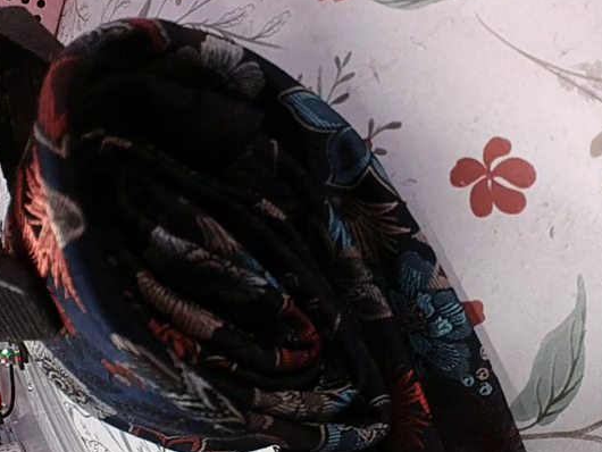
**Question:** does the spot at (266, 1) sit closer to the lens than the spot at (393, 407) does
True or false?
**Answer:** false

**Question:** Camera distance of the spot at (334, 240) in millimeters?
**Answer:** ~79 millimetres

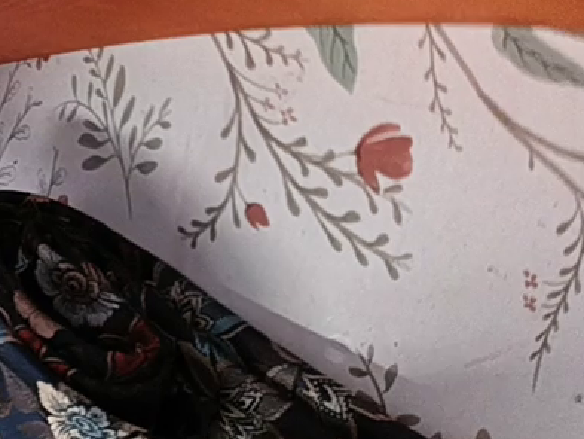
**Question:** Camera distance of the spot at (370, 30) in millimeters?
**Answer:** ~91 millimetres

